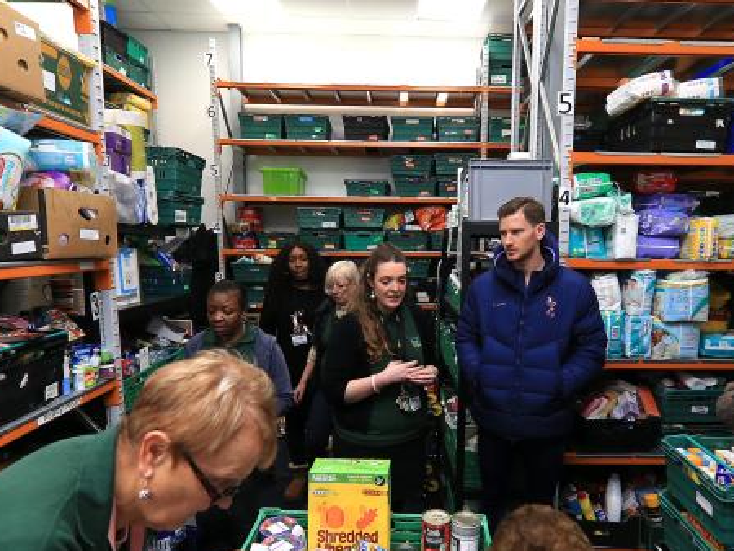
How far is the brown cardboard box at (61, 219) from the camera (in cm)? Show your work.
Opposite edges: (18, 209), (117, 209)
Real size ≈ 38.9 cm
Size in pixels = 117 - 18 = 99 px
Focal length ≈ 600 px
Distance from the camera = focal length · real size / size in pixels = 600 · 38.9 / 99 = 235.8 cm
